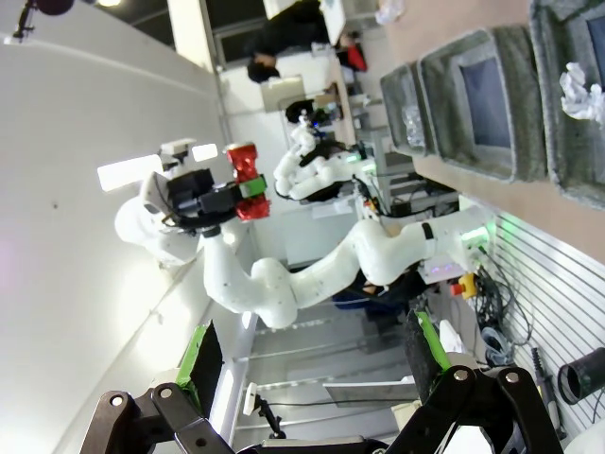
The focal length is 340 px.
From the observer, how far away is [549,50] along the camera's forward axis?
262 millimetres

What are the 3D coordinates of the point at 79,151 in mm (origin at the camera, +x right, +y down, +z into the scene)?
(-1601, -603, 2119)

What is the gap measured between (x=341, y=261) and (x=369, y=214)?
1.86 m

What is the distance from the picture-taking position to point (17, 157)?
4.861ft

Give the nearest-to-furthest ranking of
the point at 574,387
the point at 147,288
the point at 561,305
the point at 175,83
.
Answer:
the point at 574,387 → the point at 561,305 → the point at 147,288 → the point at 175,83

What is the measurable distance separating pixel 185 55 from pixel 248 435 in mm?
5573

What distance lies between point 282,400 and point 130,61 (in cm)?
407.6

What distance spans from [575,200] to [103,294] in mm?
2451

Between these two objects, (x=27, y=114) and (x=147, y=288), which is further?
(x=147, y=288)

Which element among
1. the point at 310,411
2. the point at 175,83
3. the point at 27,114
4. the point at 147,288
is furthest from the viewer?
the point at 175,83

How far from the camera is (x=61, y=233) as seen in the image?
1795 mm

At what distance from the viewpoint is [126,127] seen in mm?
2847

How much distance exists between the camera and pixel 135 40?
325.9cm

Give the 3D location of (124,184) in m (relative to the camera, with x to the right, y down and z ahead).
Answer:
(-1.487, -0.421, 2.662)

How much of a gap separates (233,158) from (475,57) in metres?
0.46

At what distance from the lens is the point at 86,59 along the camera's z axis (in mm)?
2290

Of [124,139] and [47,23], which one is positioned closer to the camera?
[47,23]

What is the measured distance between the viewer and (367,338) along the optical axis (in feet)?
14.70

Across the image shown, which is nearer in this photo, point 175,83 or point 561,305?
point 561,305

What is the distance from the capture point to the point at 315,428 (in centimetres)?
316.2

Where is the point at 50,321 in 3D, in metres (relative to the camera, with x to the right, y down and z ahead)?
(-1.371, 0.476, 1.514)

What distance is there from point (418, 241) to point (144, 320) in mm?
2265

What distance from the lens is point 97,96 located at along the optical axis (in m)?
2.44
